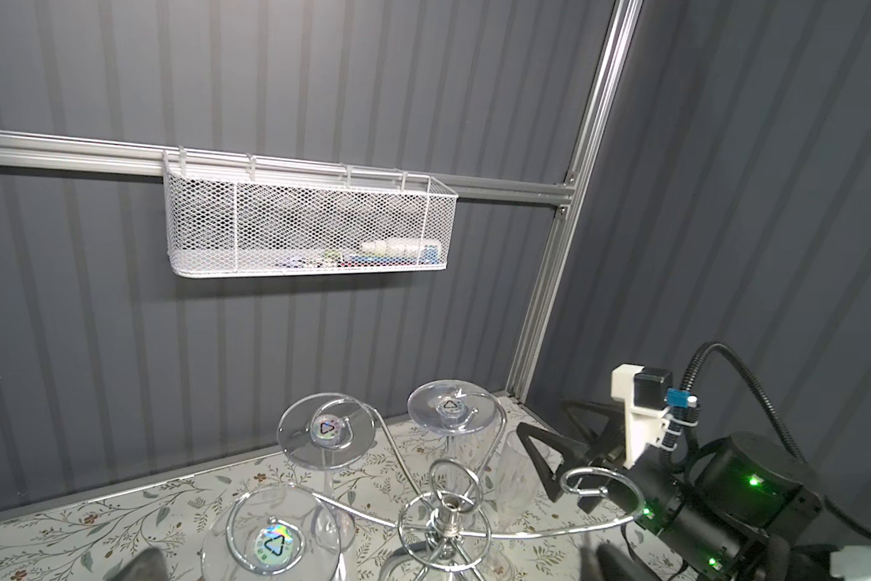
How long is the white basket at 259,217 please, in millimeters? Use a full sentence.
The longest side of the white basket at 259,217 is approximately 399 millimeters.
